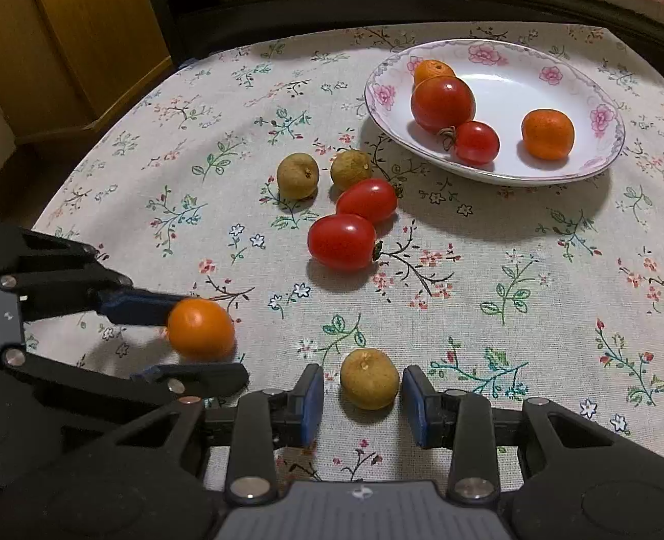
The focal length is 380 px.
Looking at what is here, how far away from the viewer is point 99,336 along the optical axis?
206 mm

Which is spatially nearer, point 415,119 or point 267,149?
point 415,119

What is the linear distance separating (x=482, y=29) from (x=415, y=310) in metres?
0.323

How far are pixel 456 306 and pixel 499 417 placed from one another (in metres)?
0.100

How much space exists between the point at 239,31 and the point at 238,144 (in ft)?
0.767

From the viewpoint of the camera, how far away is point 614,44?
259 mm

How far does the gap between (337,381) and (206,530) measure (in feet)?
0.429

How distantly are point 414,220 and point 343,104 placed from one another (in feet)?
0.460

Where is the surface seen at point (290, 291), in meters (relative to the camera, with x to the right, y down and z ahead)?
(-0.022, 0.011, 0.203)

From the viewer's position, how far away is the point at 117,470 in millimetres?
54

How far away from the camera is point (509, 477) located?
126 millimetres

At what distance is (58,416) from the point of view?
85 millimetres

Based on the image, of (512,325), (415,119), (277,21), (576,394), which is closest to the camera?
(576,394)

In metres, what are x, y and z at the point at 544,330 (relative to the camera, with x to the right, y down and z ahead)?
(0.104, 0.029, 0.165)

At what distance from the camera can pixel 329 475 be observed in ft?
0.486

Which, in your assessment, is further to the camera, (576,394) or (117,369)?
(117,369)

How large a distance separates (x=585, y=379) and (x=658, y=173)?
18.5cm

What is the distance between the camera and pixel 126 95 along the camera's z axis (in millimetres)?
737

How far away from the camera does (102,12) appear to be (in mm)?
578

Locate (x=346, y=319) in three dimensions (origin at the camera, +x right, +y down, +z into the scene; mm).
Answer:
(7, 25, 189)

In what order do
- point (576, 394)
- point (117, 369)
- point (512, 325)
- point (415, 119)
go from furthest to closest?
1. point (415, 119)
2. point (117, 369)
3. point (512, 325)
4. point (576, 394)

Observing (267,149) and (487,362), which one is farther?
(267,149)

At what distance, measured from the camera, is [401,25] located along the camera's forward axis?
339 mm
